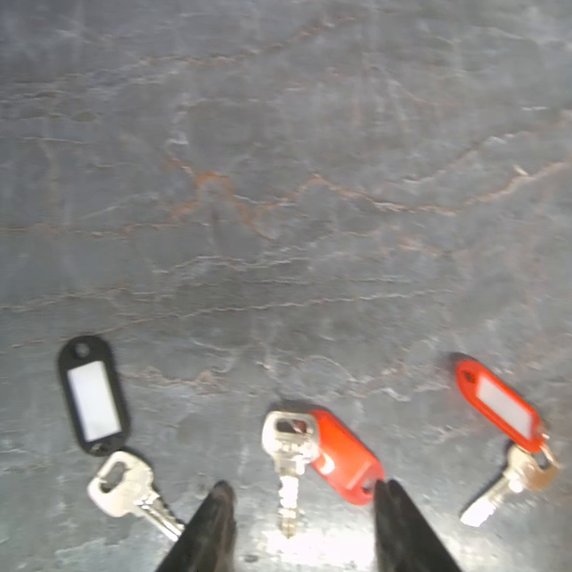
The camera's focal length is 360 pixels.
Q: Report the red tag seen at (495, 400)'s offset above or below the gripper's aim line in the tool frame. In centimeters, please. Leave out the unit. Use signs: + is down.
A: 3
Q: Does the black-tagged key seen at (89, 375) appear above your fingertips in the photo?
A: yes
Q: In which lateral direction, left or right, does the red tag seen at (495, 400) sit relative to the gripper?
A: right
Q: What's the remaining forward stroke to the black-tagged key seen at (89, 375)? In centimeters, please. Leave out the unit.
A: 6
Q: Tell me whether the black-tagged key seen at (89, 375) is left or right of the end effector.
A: left
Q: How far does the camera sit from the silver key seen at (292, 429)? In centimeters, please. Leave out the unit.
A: 16
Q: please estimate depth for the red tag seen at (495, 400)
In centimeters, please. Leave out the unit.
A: 16
